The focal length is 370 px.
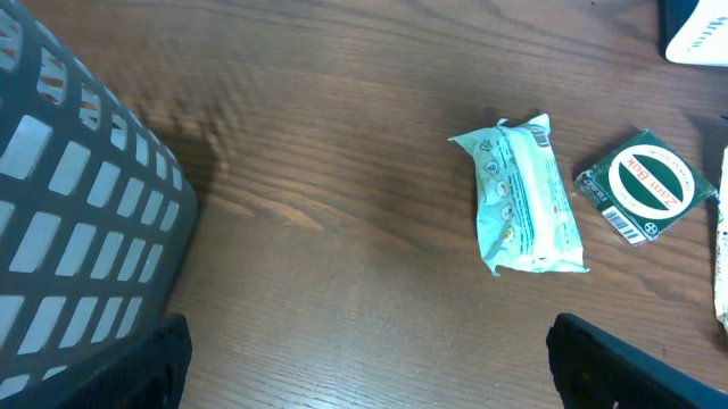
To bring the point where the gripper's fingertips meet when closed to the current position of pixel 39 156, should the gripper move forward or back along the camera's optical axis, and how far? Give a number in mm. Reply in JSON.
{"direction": "forward", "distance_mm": 53}

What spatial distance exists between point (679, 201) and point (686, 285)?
0.205 ft

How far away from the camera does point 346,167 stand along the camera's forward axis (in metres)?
0.313

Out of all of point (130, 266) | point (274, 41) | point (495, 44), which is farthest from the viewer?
point (274, 41)

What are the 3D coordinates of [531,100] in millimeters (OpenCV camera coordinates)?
(141, -90, 315)

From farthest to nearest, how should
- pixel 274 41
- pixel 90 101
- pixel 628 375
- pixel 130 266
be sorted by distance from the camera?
pixel 274 41 → pixel 130 266 → pixel 90 101 → pixel 628 375

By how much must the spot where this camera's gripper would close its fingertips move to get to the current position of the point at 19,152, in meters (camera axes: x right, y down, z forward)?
(-0.132, -0.054, 0.045)

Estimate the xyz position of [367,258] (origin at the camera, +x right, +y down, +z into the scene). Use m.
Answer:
(0.000, 0.042, 0.290)

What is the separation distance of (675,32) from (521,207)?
20.6cm

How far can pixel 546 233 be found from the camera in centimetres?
24.9

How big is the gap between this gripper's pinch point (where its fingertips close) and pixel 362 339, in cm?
18.9

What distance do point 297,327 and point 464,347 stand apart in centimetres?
12.4

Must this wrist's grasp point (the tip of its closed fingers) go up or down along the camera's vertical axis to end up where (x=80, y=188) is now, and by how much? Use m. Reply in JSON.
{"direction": "up", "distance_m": 0.042}

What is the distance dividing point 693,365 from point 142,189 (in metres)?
0.376

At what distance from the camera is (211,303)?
0.291 metres

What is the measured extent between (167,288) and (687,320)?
38.4 cm

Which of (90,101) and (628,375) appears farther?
(90,101)

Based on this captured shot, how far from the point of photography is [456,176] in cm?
30.2

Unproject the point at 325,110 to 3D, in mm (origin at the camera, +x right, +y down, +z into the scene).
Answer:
(-37, -85, 331)

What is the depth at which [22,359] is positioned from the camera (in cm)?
16.1

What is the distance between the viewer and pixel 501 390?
0.255 m

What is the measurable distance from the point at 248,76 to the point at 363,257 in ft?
0.673

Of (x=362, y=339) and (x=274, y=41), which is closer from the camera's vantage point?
(x=362, y=339)

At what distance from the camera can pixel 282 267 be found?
294 mm

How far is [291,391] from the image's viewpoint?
0.267 metres

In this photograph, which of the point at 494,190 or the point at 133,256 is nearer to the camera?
the point at 133,256

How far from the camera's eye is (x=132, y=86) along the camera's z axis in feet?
1.174
